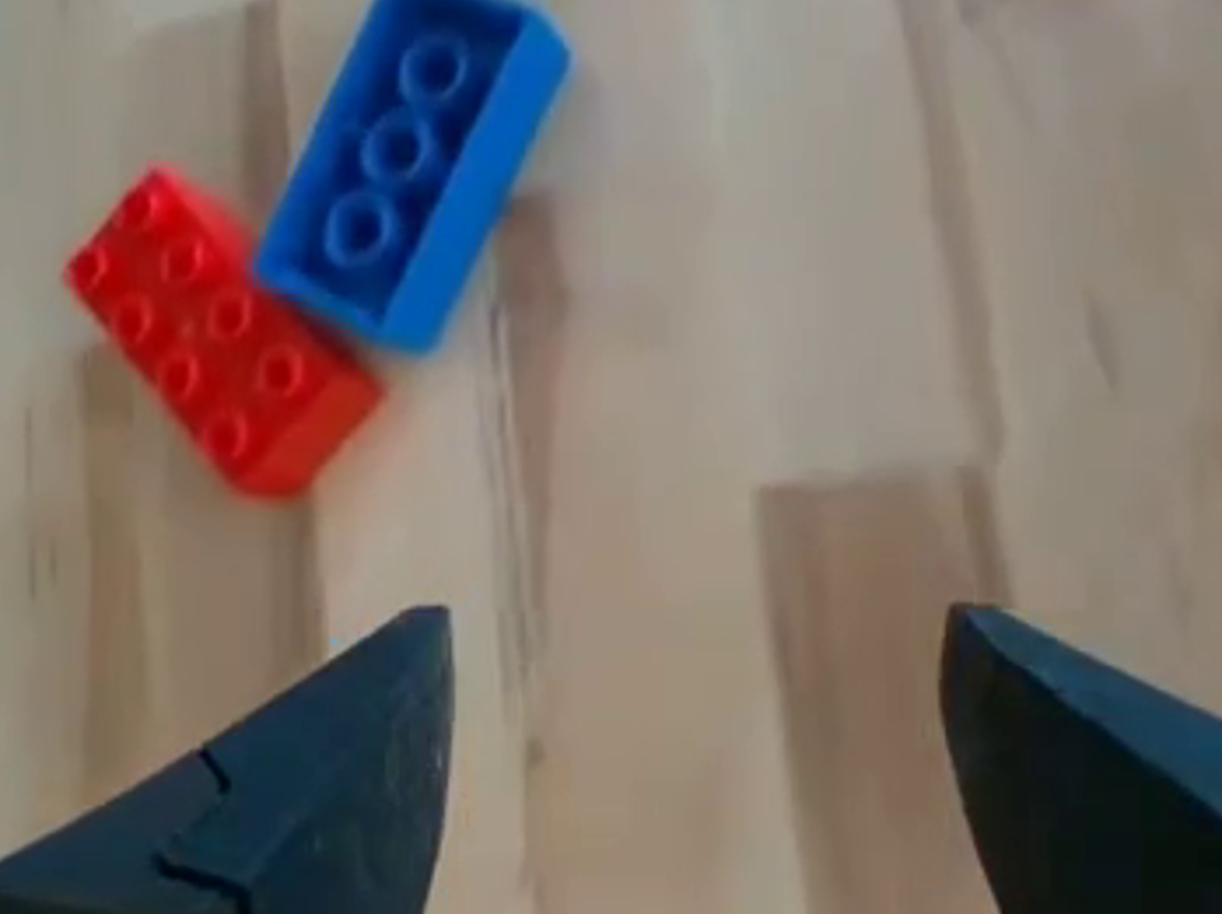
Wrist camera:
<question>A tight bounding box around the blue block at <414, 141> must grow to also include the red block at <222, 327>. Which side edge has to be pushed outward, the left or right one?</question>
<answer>left</answer>
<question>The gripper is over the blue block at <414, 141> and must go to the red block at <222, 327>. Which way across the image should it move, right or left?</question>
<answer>left</answer>
